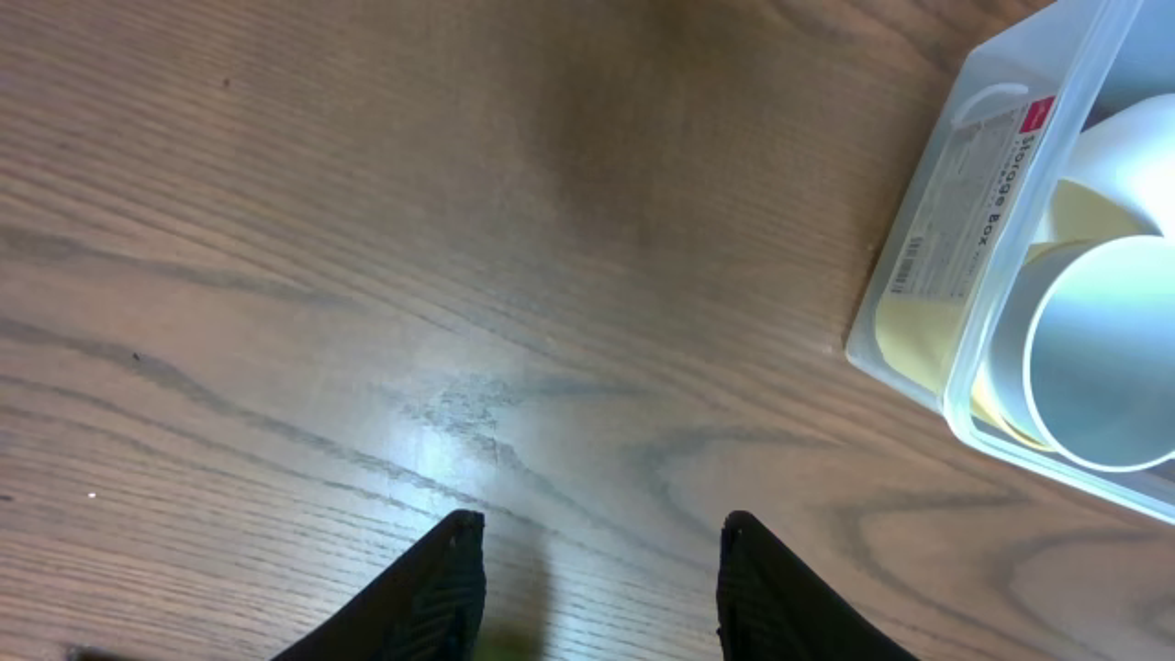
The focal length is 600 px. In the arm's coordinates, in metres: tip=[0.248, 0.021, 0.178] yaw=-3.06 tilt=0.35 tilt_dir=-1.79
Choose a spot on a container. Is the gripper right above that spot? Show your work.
Container: pixel (1084, 61)
Spot straight below the gripper: (545, 357)
Gap right in the picture ≈ 0.171 m
Gap up in the picture ≈ 0.112 m
Picture right, in the arm's axes = (cos(yaw), sin(yaw)) = (cos(-3.06), sin(-3.06)) = (-0.997, -0.082)
Picture up, in the arm's axes = (-sin(yaw), cos(yaw)) = (0.082, -0.997)
Move = gap right · picture right + gap up · picture up = 0.171 · (-0.997, -0.082) + 0.112 · (0.082, -0.997) = (-0.161, -0.126) m
New position = tip + move = (0.248, 0.021) + (-0.161, -0.126) = (0.087, -0.105) m
Distance to move = √((-0.161)² + (-0.126)²) = 0.204 m
Lined up (within 0.02 m)? 0.204 ≥ 0.02, so no
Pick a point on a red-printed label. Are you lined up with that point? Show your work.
Red-printed label: pixel (1038, 111)
Spot straight below the gripper: (545, 357)
Gap right in the picture ≈ 0.167 m
Gap up in the picture ≈ 0.100 m
Picture right, in the arm's axes = (cos(yaw), sin(yaw)) = (cos(-3.06), sin(-3.06)) = (-0.997, -0.082)
Picture up, in the arm's axes = (-sin(yaw), cos(yaw)) = (0.082, -0.997)
Move = gap right · picture right + gap up · picture up = 0.167 · (-0.997, -0.082) + 0.100 · (0.082, -0.997) = (-0.158, -0.113) m
New position = tip + move = (0.248, 0.021) + (-0.158, -0.113) = (0.090, -0.092) m
Distance to move = √((-0.158)² + (-0.113)²) = 0.194 m
Lined up (within 0.02 m)? 0.194 ≥ 0.02, so no
